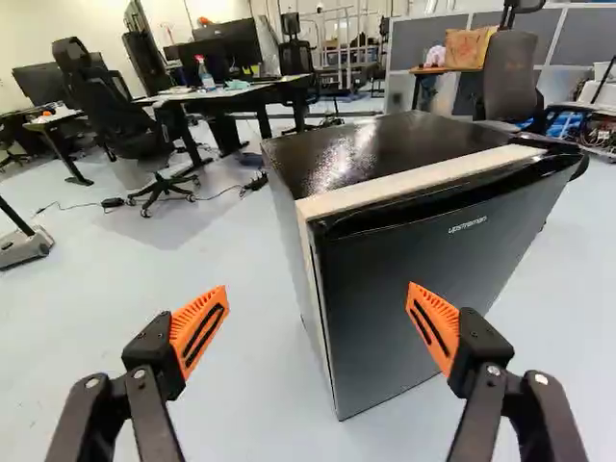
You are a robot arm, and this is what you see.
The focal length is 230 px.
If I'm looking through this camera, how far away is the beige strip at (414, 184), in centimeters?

31.8 centimeters

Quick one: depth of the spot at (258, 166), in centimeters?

256.3 centimeters

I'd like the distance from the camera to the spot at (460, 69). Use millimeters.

2230 millimeters

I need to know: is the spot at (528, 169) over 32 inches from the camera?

No

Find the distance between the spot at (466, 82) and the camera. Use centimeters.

267.2 centimeters

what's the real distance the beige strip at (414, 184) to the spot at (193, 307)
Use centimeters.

30.0 centimeters

